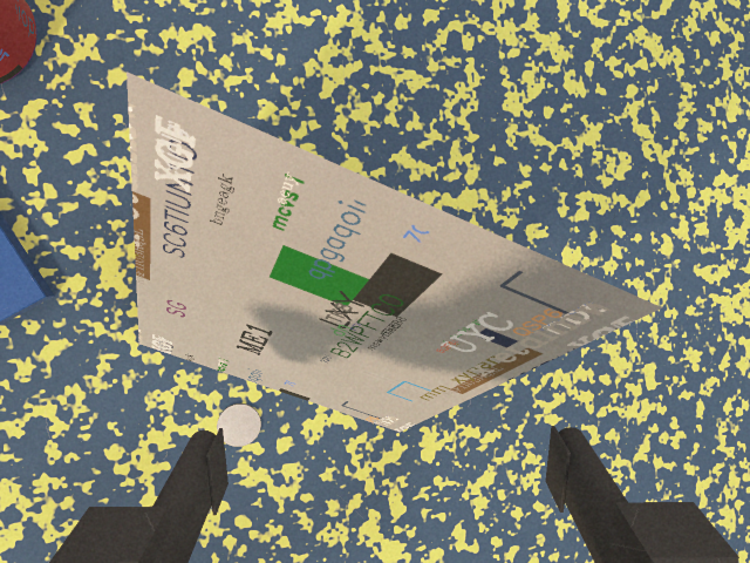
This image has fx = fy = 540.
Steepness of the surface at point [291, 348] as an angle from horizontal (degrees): 63°
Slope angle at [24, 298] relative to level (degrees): 1°
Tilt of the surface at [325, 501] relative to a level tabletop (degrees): 0°
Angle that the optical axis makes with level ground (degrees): 78°
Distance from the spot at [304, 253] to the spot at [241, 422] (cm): 14.4 cm
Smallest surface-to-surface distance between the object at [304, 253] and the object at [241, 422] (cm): 1.1 cm
